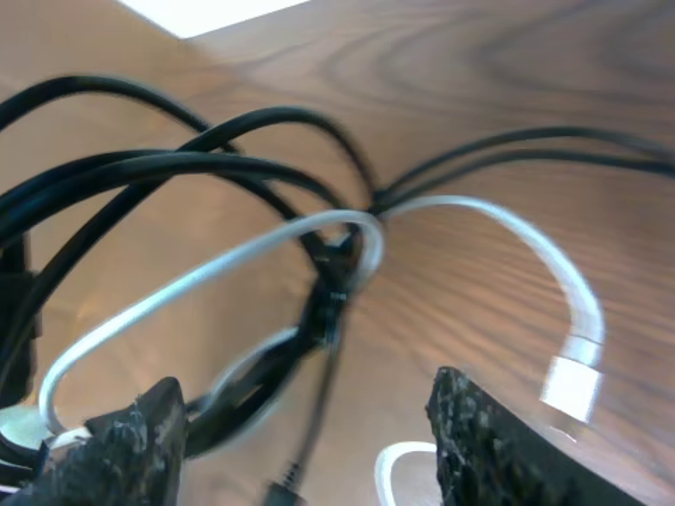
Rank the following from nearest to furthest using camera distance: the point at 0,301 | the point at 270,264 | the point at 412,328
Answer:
the point at 0,301
the point at 412,328
the point at 270,264

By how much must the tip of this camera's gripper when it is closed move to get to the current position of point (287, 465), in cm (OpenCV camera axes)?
(-3.6, 15.3, 30.4)

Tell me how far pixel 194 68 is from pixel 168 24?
0.136m

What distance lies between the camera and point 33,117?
0.764m

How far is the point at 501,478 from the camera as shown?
6.7cm

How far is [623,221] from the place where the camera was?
27.3 centimetres

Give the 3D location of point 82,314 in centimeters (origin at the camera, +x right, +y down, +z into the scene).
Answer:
(-51.6, 12.4, 87.7)

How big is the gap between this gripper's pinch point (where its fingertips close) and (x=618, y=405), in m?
0.226

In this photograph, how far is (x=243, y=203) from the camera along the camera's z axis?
56.2 cm

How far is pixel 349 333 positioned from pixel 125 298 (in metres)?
0.513

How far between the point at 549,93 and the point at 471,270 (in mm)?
132

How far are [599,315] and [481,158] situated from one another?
0.451 ft

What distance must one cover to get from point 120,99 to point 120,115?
32 millimetres

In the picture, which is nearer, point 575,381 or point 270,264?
point 575,381

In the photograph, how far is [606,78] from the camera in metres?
0.301

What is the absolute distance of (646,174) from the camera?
0.271m

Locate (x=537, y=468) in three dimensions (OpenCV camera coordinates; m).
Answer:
(0.026, 0.028, 0.061)

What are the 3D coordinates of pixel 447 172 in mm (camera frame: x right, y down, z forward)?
(85, -63, 364)

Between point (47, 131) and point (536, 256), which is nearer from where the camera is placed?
point (536, 256)

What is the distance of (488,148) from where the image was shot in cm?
34.5

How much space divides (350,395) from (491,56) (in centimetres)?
28.9

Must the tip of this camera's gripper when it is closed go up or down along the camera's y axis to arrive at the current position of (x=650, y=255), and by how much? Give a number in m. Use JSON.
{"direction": "up", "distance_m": 0.033}

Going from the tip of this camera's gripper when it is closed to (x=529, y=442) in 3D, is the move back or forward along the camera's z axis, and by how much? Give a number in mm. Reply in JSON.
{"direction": "back", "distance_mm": 27}

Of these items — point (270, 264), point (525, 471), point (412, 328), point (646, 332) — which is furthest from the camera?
point (270, 264)

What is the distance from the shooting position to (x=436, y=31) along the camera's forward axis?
1.346 feet

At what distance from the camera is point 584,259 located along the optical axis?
28.1cm
